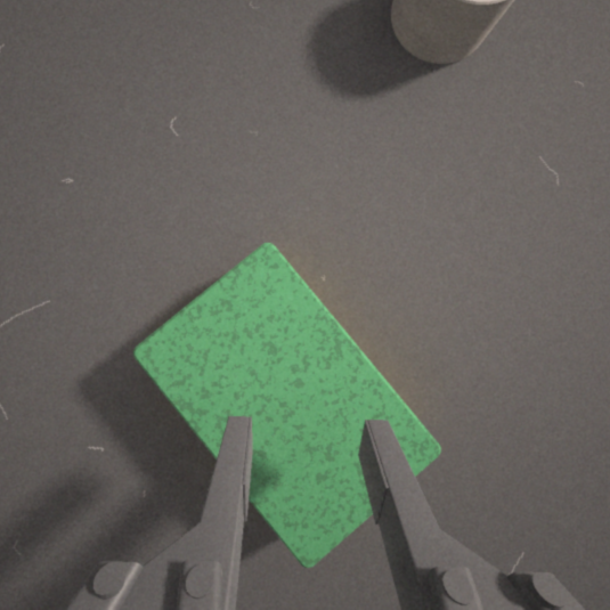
Comparing distances from the fingertips to point [210, 350] and to the sponge, the shorter one belongs to the sponge.
You point straight at point [583, 168] after moving 0.13 m to the right and 0.06 m up.
Relative to the gripper's fingertips, point [268, 530] is positioned 0.01 m to the left, 0.07 m down and 0.01 m forward.
Only counting the approach direction, point [583, 168] is forward of the fingertip plane by 0.10 m.
